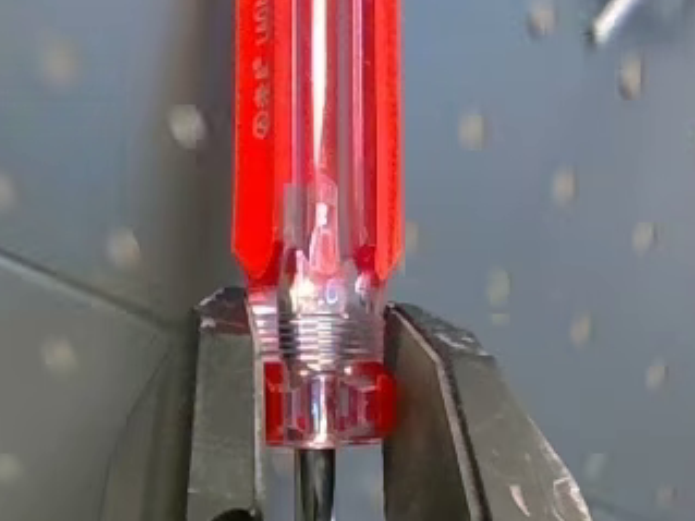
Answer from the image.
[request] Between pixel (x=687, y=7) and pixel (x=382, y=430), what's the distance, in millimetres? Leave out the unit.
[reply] 133
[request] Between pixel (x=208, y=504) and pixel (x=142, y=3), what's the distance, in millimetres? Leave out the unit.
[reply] 105
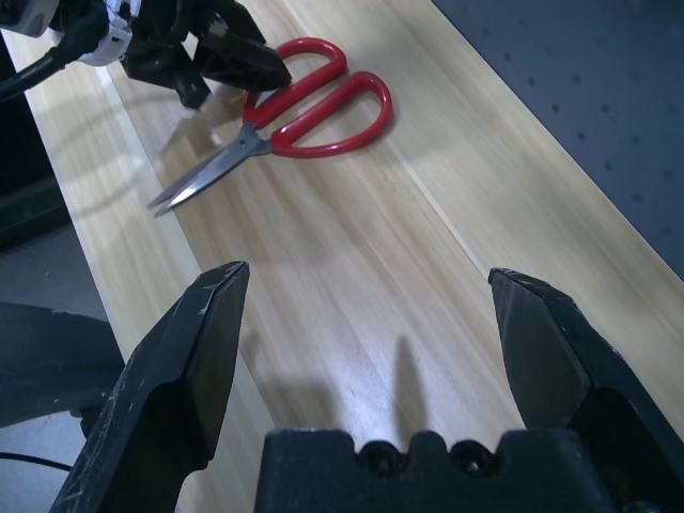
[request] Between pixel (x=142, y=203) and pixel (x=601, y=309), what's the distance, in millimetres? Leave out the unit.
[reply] 267
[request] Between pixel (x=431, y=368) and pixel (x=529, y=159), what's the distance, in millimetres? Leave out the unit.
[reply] 149
